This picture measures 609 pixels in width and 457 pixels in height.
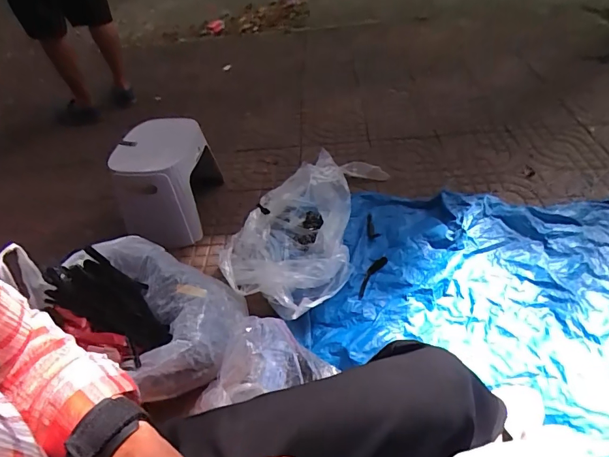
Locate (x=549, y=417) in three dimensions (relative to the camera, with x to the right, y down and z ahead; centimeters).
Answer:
(44.2, 34.1, 73.1)

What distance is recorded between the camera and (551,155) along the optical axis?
1.314 meters

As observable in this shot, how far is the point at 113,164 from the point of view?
1.054 meters

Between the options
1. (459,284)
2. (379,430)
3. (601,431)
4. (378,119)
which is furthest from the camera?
(378,119)

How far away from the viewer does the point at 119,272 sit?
0.852 metres

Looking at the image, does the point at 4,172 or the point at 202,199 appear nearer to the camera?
the point at 202,199

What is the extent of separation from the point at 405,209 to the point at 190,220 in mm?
622

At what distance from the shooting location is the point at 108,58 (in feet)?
5.961

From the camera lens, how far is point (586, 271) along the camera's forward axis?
0.986 meters

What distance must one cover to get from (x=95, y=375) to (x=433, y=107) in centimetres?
156.7

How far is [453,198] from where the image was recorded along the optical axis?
3.787ft

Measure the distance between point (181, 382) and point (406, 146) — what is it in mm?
1049

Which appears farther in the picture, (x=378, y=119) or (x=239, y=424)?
(x=378, y=119)

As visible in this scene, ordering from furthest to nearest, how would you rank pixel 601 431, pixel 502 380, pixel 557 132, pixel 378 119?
pixel 378 119 > pixel 557 132 > pixel 502 380 > pixel 601 431

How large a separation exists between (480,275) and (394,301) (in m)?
0.235

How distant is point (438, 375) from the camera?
38.4cm

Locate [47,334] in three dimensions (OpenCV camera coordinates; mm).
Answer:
(-203, 84, 322)

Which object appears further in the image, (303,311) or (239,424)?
(303,311)

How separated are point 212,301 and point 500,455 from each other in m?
0.597

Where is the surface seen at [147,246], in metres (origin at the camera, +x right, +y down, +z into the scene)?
(-0.331, 0.038, 0.860)

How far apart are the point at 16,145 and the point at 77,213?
1.574ft

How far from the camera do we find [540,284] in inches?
38.29

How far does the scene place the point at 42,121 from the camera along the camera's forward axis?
1.797m
